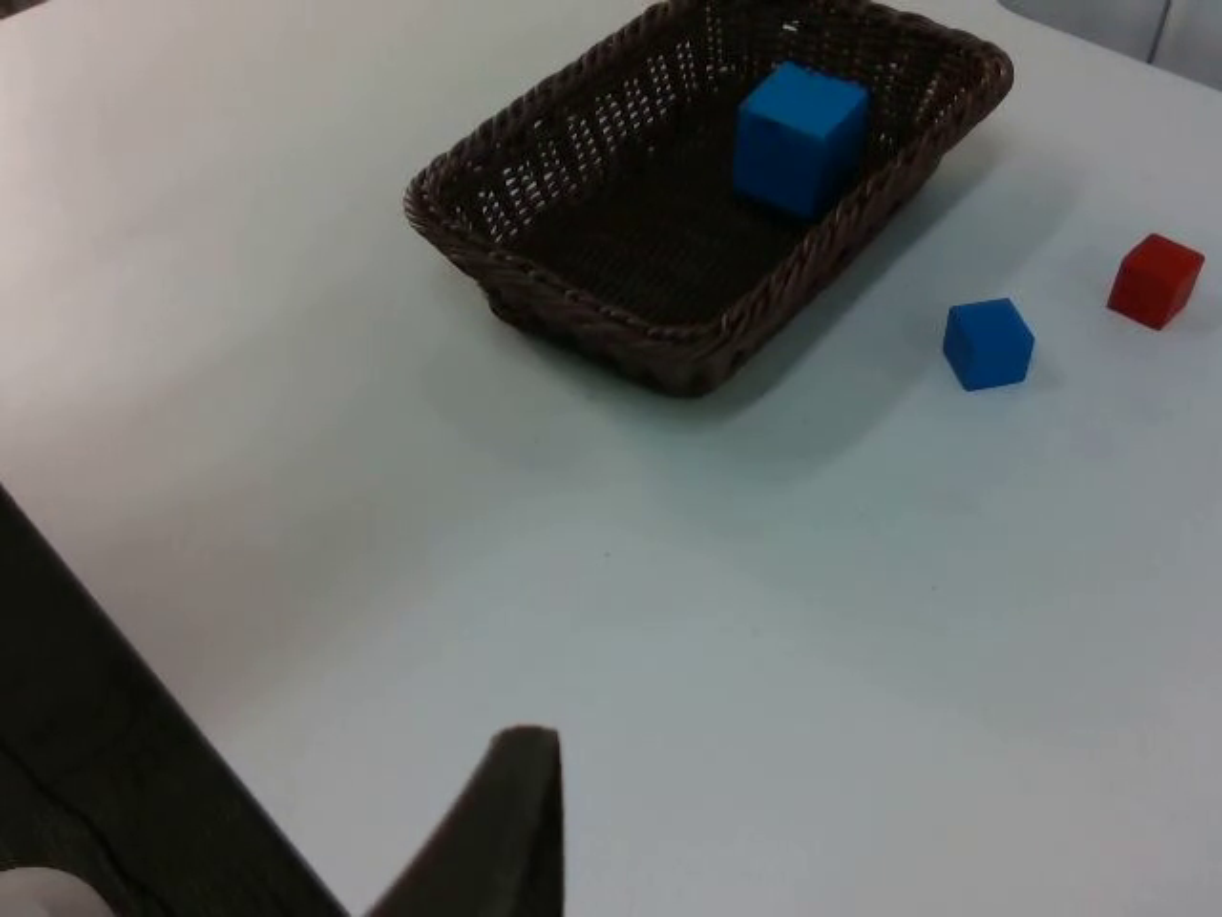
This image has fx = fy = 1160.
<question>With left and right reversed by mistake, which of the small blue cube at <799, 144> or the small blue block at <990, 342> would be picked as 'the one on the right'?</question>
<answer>the small blue cube</answer>
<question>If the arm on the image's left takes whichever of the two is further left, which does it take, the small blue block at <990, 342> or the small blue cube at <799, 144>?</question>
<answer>the small blue cube</answer>
